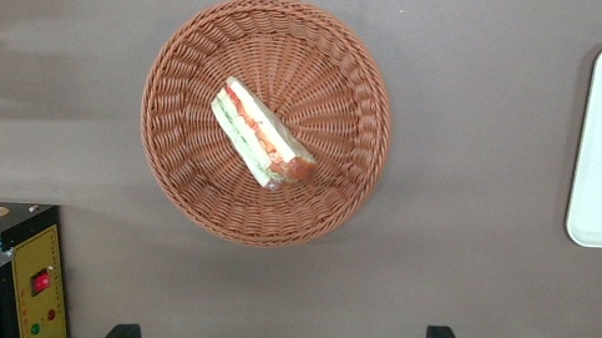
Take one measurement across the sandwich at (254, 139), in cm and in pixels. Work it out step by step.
Real span: about 5.8 cm
Edge pixels: (239, 154), (278, 119)
Apparent span = sqrt((278 - 239)^2 + (154 - 119)^2) = 52 px
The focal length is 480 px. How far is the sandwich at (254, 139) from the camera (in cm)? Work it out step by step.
Distance = focal length * real span / apparent span = 480 * 5.8 / 52 = 53.5 cm
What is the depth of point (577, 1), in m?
0.58
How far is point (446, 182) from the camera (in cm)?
63.2
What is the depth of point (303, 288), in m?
0.67
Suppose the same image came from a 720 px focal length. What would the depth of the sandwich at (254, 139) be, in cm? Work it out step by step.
Distance = focal length * real span / apparent span = 720 * 5.8 / 52 = 80.3 cm
